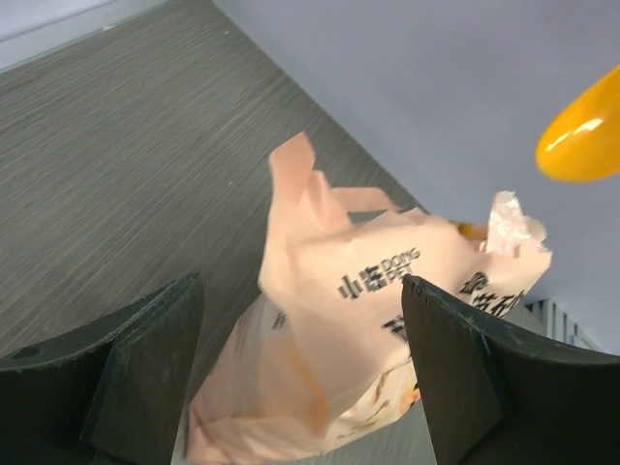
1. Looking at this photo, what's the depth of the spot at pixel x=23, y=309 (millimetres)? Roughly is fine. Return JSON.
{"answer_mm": 255}
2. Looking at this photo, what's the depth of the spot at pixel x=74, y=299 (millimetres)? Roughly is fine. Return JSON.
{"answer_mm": 273}
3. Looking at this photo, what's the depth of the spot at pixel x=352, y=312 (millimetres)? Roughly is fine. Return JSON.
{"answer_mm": 187}
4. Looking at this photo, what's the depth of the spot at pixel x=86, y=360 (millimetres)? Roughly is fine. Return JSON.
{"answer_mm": 69}
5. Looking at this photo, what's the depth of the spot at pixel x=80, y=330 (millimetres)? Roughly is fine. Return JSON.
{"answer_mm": 89}
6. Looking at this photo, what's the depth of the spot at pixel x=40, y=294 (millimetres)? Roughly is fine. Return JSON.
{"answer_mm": 264}
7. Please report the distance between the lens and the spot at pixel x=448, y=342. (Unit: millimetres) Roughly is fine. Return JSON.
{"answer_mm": 99}
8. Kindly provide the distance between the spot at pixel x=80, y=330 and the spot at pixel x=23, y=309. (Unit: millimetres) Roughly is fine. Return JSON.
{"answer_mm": 220}
